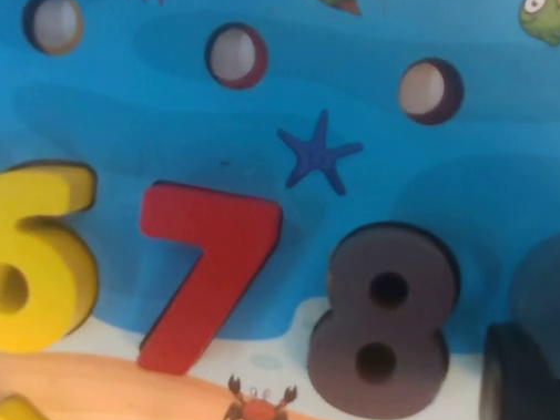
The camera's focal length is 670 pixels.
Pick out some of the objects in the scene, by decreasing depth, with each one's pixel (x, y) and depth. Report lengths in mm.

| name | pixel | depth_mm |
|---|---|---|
| brown number eight | [380, 351] | 138 |
| red number seven | [236, 235] | 134 |

